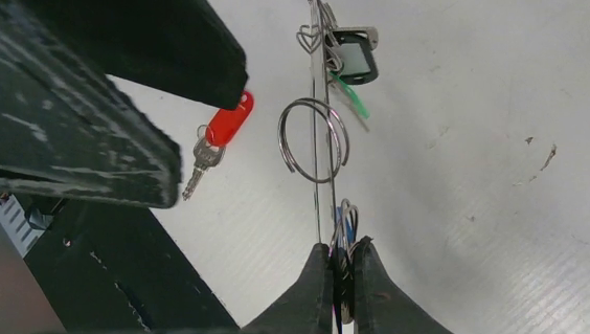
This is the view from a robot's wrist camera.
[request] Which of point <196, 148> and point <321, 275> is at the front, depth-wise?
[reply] Point <321, 275>
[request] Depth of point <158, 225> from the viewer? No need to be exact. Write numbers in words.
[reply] Fifteen inches
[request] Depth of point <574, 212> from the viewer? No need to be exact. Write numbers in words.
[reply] Ten inches
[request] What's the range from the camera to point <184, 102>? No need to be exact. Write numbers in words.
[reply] Fifteen inches
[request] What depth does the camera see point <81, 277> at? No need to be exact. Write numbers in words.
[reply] Fifteen inches
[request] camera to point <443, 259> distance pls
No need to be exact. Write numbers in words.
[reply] Eleven inches
